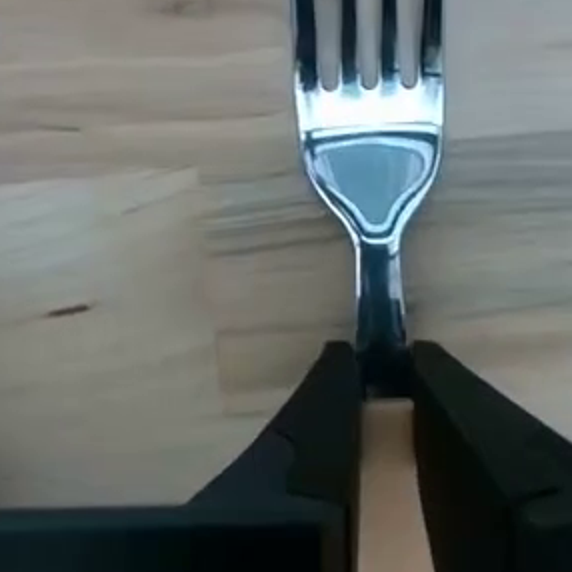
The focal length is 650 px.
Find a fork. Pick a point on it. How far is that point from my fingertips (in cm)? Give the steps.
Where the fingertips would meet: pixel (384, 378), depth: about 11.0 cm
Fork: pixel (369, 127), depth: about 9.5 cm
Ahead = object depth - fingertip depth = 9.5 - 11.0 = -1.5 cm
Right of the fingertips: about -0.4 cm
Down from the fingertips: about -3.9 cm
Total distance = sqrt(ahead^2 + right^2 + down^2) = sqrt((-1.5)^2 + (-0.4)^2 + (-3.9)^2) = 4.2 cm
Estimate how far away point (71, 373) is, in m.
0.10
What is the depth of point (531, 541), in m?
0.06
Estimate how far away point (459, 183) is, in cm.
9.8
